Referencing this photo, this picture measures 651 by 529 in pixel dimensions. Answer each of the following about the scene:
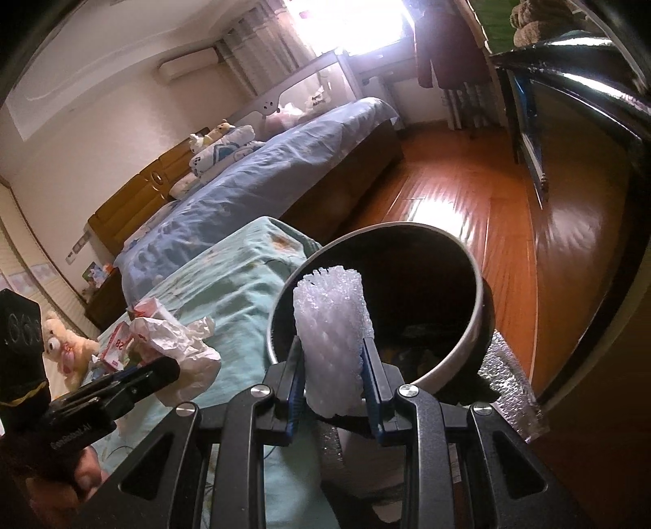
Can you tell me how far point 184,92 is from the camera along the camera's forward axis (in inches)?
79.02

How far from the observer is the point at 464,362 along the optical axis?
0.150 metres

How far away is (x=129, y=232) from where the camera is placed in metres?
1.837

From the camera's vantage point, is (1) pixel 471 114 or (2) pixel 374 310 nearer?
(2) pixel 374 310

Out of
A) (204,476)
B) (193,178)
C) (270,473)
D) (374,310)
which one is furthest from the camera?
(193,178)

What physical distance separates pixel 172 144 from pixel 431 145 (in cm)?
264.0

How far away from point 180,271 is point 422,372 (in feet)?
1.547

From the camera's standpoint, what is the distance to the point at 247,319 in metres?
0.236

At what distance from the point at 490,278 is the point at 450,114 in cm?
178.7

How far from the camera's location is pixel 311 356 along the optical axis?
0.100 meters

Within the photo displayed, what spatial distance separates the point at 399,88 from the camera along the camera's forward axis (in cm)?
180.3

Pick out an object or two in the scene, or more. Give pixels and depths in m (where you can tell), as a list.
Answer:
- trash bin (377, 300): 0.316 m
- white foam fruit net (331, 325)

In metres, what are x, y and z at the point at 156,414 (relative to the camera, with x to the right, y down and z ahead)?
(-0.186, 0.142, 0.191)

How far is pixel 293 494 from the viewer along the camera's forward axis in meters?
0.124

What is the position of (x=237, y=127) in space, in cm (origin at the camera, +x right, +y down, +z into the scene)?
(-74.4, -120.0, 162.5)

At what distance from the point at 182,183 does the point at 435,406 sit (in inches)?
109.46

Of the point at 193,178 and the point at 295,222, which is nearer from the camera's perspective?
the point at 295,222

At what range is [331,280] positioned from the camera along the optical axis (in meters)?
0.129
